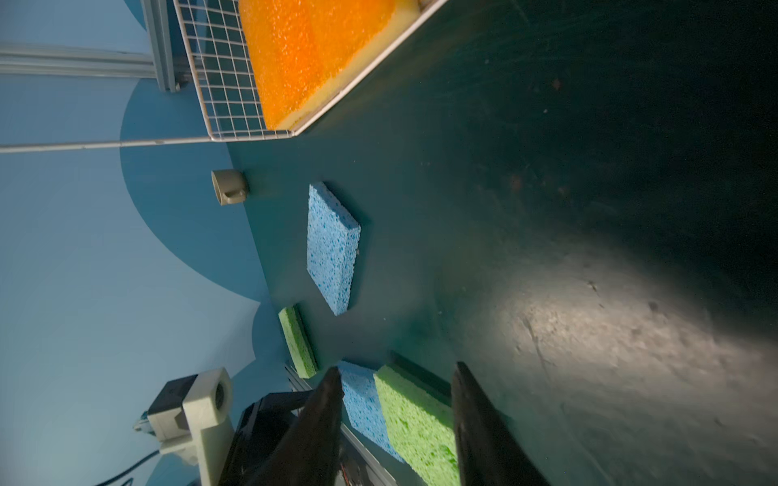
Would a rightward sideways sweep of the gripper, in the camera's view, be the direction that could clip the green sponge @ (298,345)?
No

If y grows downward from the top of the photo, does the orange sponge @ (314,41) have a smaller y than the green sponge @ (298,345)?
Yes

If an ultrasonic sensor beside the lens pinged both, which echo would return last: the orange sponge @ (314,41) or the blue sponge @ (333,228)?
The blue sponge

